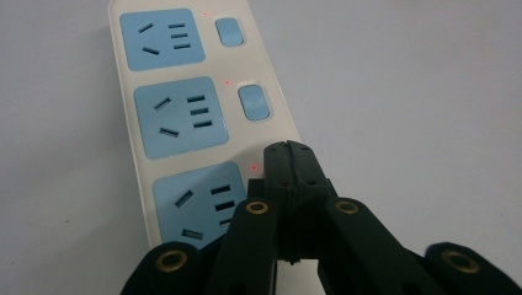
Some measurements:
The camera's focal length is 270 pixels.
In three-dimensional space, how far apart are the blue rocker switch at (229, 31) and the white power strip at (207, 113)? 48mm
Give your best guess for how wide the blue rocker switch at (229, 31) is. 11mm
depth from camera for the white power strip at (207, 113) 116mm
